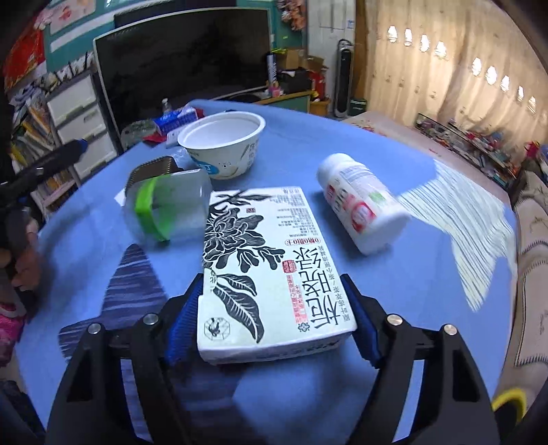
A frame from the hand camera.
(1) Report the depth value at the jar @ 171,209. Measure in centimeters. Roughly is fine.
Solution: 15 cm
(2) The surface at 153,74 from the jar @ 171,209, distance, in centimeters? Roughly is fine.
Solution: 158 cm
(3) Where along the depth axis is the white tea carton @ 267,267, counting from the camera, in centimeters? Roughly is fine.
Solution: 11 cm
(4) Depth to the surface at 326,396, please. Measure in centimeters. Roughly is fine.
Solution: 9 cm
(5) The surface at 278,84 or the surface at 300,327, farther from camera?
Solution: The surface at 278,84
